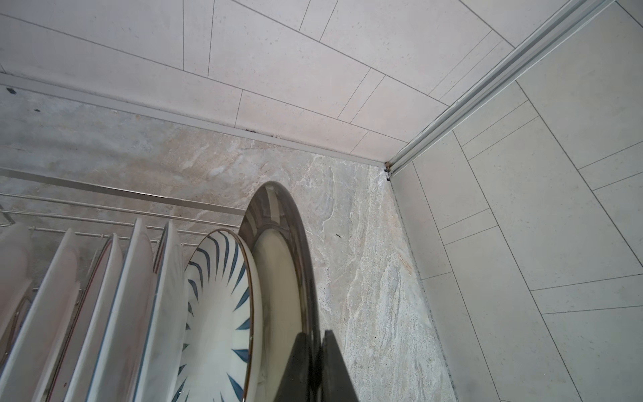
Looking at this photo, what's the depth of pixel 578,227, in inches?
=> 14.1
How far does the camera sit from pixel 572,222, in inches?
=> 14.3
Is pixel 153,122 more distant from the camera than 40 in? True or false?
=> false
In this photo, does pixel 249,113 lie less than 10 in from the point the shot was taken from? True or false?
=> false
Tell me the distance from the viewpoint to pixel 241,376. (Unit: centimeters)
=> 14.4
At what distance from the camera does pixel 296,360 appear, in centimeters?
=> 7.5
